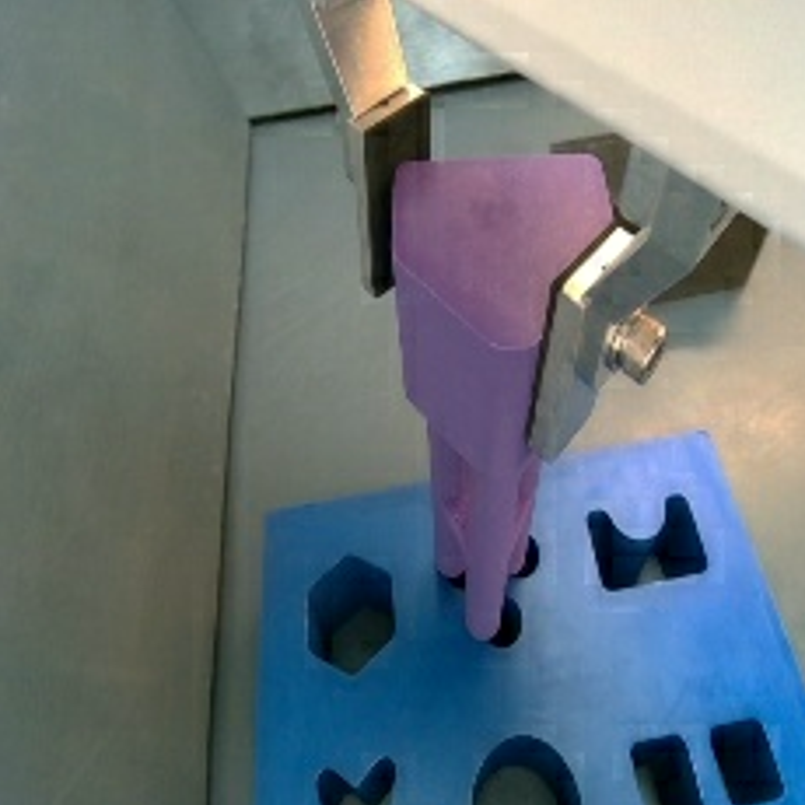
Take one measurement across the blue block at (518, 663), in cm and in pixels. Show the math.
True size ≈ 22.9 cm
Opposite edges: (264, 663), (792, 663)
Size in pixels = 792 - 264 = 528 px
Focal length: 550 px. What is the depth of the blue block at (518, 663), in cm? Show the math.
Depth = focal length × true size / size in pixels = 550 × 22.9 / 528 = 23.9 cm
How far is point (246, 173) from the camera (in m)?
0.47
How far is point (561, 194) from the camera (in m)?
0.14
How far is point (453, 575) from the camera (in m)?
0.25
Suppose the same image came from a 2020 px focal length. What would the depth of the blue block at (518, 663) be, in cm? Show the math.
Depth = focal length × true size / size in pixels = 2020 × 22.9 / 528 = 87.6 cm
